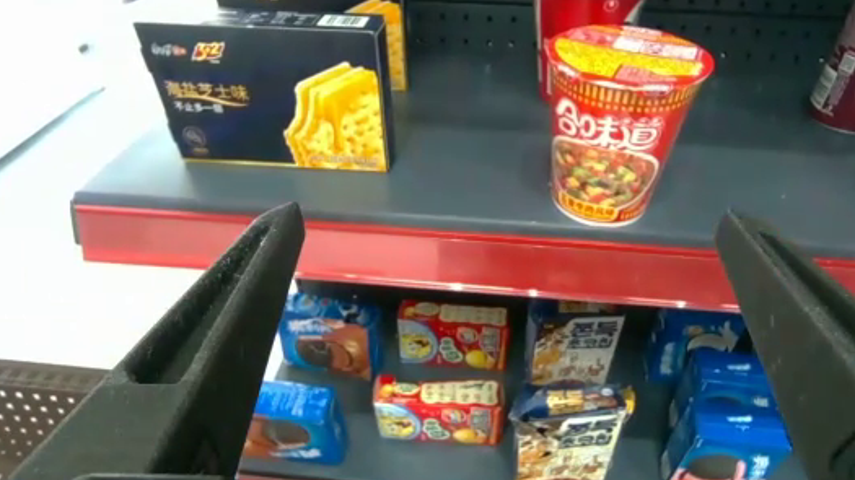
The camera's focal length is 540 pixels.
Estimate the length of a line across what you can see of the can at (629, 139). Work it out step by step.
Real span ≈ 12.0 cm
Edge pixels: (629, 26), (629, 222)
Span in the image = 222 − 26 = 196 px
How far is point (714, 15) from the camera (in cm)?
52.7
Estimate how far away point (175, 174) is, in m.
0.371
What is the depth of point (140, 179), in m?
0.365
